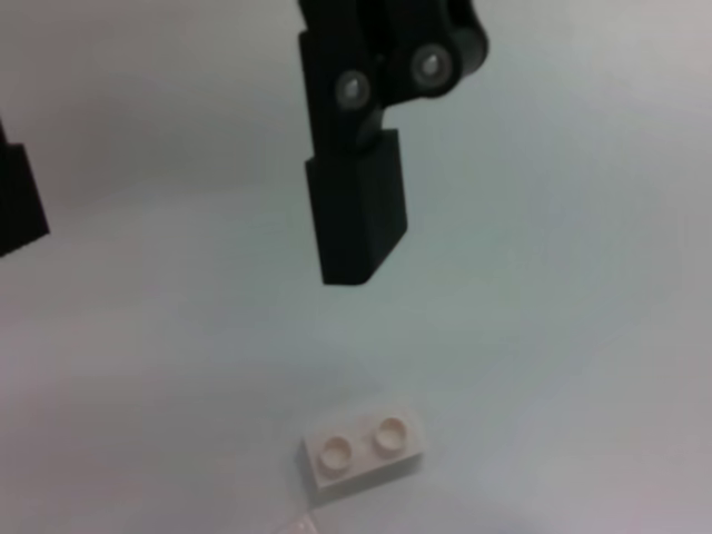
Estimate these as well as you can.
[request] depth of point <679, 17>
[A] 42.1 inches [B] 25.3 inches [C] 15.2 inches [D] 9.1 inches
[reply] [D]
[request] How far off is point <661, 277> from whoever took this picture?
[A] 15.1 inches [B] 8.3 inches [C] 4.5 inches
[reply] [B]
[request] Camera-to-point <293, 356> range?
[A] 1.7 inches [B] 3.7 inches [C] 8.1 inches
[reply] [C]
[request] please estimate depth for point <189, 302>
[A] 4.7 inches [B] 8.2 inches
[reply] [B]
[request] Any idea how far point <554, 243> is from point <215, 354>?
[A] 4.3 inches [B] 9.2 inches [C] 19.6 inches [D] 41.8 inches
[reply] [A]
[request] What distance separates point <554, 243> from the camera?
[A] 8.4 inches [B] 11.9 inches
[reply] [A]
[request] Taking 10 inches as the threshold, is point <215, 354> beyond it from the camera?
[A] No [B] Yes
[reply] [A]
